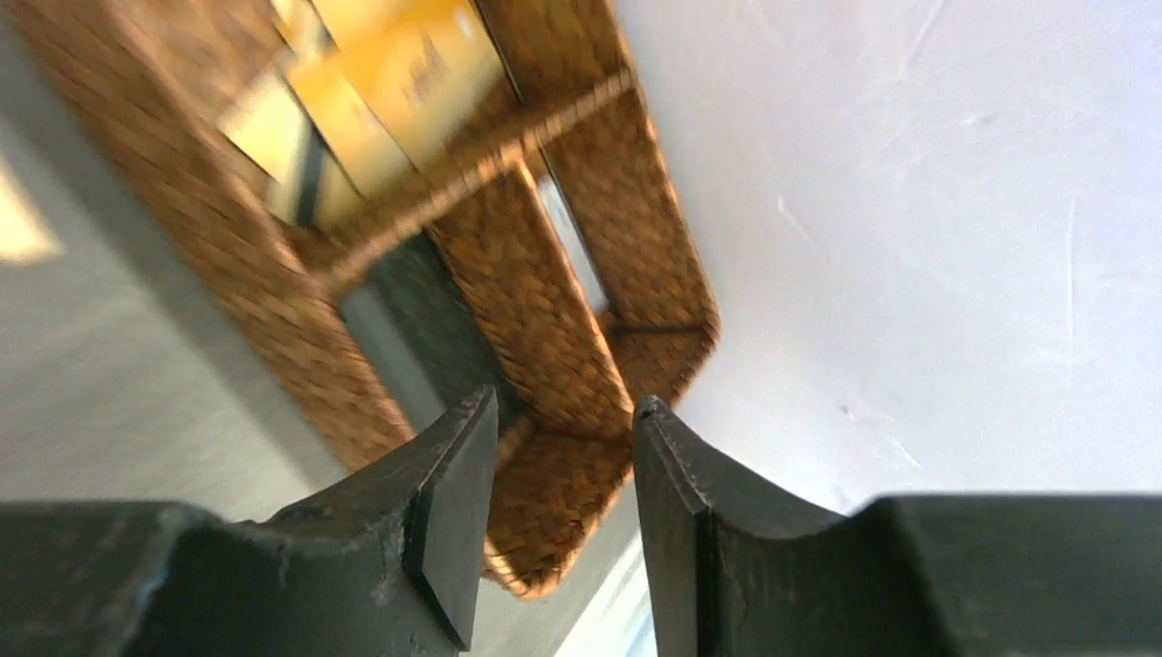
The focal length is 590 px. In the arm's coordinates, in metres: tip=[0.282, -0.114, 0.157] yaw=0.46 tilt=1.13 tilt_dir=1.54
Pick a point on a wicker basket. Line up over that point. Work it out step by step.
Wicker basket: pixel (547, 300)
Where the gripper would land: (325, 390)
Error right in the picture ≈ 0.073 m
Error up in the picture ≈ 0.040 m
Picture right, in the arm's axes = (cos(yaw), sin(yaw)) = (cos(0.46), sin(0.46)) = (0.896, 0.444)
Picture up, in the arm's axes = (-sin(yaw), cos(yaw)) = (-0.444, 0.896)
Move = error right * picture right + error up * picture up = 0.073 * (0.896, 0.444) + 0.040 * (-0.444, 0.896) = (0.048, 0.068) m
Goal = tip + move = (0.282, -0.114) + (0.048, 0.068) = (0.330, -0.046) m
Distance to move = sqrt(0.048^2 + 0.068^2) = 0.083 m
Lined up already (within 0.02 m)? 0.083 >= 0.02, so no
